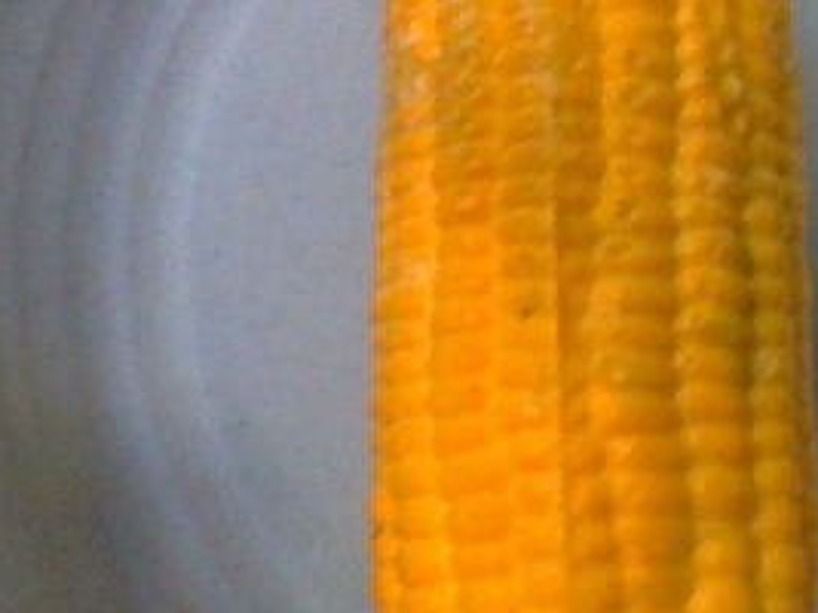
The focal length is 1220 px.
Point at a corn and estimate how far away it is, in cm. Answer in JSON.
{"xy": [595, 418], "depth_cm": 12.7}
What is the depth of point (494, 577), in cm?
12.8
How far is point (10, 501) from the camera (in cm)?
14.6
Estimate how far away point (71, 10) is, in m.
0.160
